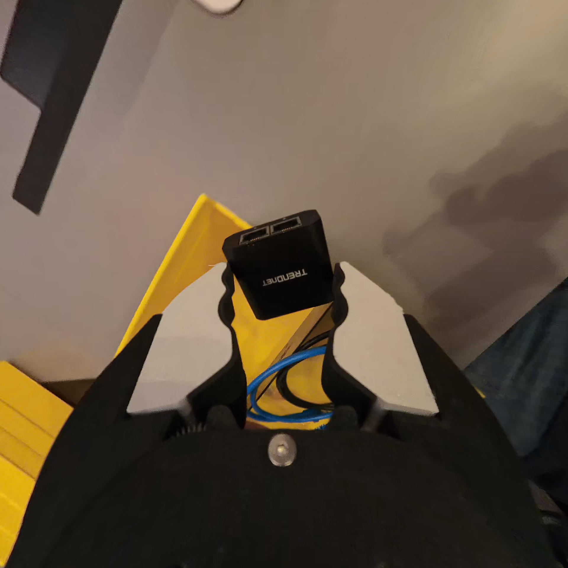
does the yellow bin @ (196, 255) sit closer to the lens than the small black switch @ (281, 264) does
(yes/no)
No
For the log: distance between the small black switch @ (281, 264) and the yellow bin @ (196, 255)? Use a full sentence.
The small black switch @ (281, 264) and the yellow bin @ (196, 255) are 14.8cm apart.
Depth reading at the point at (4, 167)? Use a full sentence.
The distance from the camera to the point at (4, 167) is 33.4cm.
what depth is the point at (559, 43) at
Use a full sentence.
From the viewpoint of this photo, the point at (559, 43) is 21.9cm away.
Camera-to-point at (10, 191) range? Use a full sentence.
In camera coordinates, the point at (10, 191) has a depth of 34.0cm.
